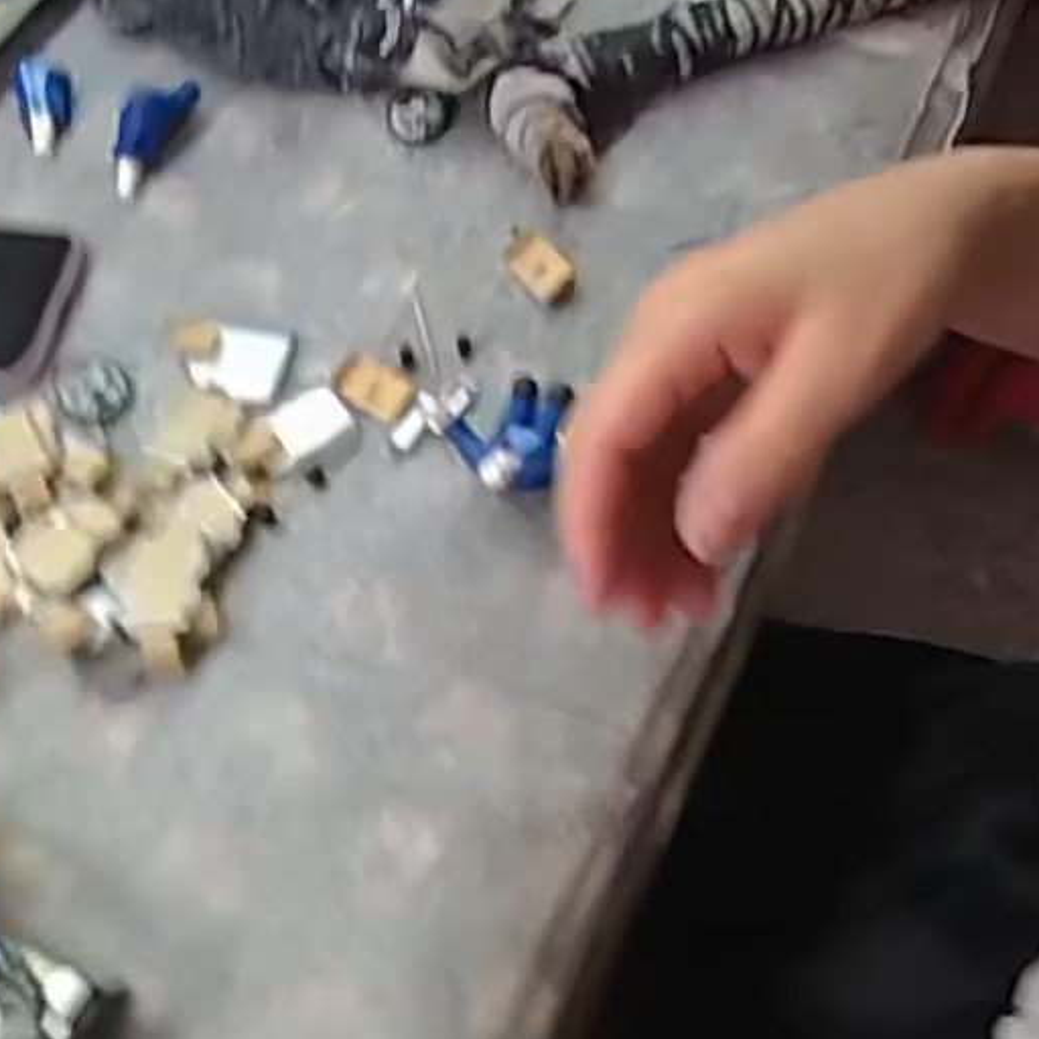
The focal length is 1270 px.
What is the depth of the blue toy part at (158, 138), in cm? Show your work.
Opposite edges: (194, 82), (116, 192)
True size ≈ 5.8 cm
Size in the image = sqrt((194 - 116)^2 + (192 - 82)^2) = 135 px
Distance = focal length * true size / size in the image = 1270 * 5.8 / 135 = 54.6 cm
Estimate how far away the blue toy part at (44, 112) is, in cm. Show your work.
Opposite edges: (29, 56), (51, 156)
True size ≈ 4.5 cm
Size in the image = sqrt((51 - 29)^2 + (156 - 56)^2) = 102 px
Distance = focal length * true size / size in the image = 1270 * 4.5 / 102 = 56.0 cm
